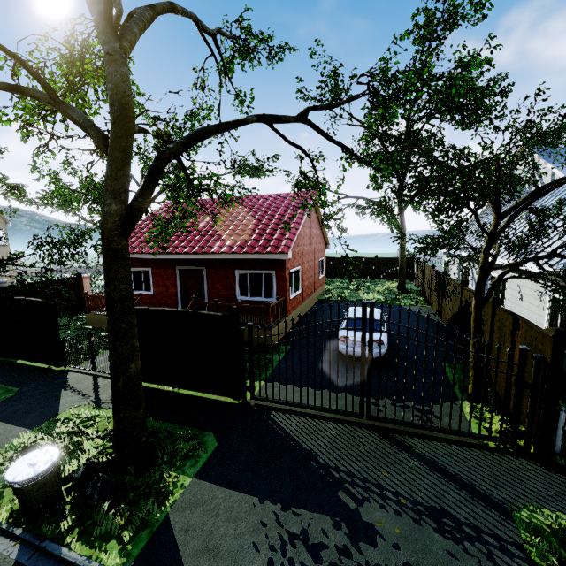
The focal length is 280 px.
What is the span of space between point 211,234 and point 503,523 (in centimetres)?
1362

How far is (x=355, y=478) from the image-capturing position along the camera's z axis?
5.26 meters

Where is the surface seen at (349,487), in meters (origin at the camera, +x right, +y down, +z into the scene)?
(1.20, 3.68, 5.09)

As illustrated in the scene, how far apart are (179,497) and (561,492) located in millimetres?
6643

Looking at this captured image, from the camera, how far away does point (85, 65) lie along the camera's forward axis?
7.25m

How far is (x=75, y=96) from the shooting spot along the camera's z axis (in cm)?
811

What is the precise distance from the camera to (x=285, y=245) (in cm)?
1220

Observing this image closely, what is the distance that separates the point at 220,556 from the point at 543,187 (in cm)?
1026

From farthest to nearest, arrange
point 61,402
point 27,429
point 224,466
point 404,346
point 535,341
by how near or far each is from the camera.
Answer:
1. point 404,346
2. point 61,402
3. point 27,429
4. point 535,341
5. point 224,466

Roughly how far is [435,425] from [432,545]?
2.91 meters

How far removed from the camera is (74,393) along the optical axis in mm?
8398

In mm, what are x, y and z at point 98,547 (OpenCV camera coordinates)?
(-2779, 3992, 4266)

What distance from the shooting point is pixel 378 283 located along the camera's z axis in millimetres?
25203

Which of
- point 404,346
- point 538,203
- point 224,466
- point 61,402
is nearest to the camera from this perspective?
point 224,466

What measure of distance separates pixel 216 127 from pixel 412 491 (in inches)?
312

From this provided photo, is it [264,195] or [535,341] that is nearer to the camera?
[535,341]

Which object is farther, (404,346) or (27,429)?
(404,346)

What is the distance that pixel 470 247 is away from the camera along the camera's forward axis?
327 inches

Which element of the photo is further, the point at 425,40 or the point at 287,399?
the point at 425,40

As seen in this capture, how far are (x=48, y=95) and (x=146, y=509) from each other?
26.9ft

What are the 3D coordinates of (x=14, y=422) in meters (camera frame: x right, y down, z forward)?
(-6.77, 3.51, 7.14)

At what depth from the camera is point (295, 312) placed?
568 inches

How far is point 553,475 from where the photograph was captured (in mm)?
5254
